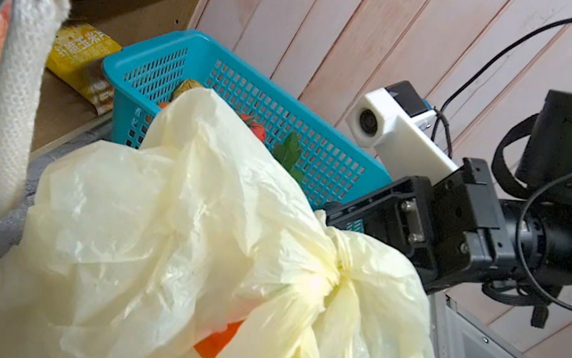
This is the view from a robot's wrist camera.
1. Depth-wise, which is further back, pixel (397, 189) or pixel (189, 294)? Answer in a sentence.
Pixel (397, 189) is further.
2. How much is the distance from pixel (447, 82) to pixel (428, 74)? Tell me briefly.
Close to 2.6 cm.
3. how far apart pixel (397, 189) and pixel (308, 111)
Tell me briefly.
Close to 31.9 cm.
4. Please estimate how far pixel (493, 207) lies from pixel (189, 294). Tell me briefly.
About 19.5 cm apart.
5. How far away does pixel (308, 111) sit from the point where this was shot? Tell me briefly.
60.0 cm.
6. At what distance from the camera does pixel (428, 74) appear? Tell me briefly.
Approximately 60.1 cm.
